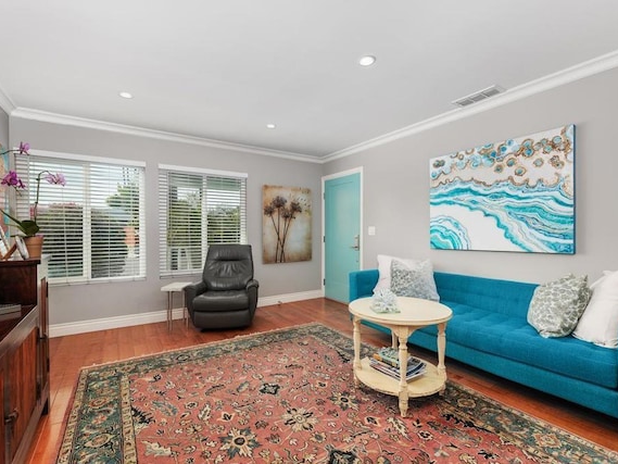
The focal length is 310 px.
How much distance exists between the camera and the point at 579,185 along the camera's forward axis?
2497mm

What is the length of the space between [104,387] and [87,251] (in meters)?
1.98

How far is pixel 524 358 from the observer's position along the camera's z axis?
2.13 meters

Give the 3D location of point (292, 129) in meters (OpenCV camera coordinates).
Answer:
(-0.20, -1.31, 4.00)

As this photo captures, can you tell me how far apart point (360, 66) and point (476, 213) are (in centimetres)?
187

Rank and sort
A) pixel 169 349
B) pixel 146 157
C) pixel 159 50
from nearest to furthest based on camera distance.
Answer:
pixel 159 50 → pixel 169 349 → pixel 146 157

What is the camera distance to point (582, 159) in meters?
2.48

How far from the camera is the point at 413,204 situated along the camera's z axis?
388 cm

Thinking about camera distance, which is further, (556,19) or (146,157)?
(146,157)

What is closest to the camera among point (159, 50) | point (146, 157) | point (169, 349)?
point (159, 50)

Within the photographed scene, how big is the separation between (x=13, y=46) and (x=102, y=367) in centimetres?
253

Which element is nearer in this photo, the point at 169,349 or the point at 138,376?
the point at 138,376

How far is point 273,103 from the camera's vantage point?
10.5 feet

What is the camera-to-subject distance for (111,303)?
389cm

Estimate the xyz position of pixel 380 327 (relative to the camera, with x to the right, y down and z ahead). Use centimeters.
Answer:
(77, 102, 332)

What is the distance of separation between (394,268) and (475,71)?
6.26 ft

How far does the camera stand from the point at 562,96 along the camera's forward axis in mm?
2577

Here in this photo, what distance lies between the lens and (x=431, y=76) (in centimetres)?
259

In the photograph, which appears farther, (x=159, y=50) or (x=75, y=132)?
(x=75, y=132)

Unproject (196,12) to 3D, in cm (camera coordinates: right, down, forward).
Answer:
(-67, -130, 187)

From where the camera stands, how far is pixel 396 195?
13.5 ft

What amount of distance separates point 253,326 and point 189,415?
1.83 metres

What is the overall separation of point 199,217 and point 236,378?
257 cm
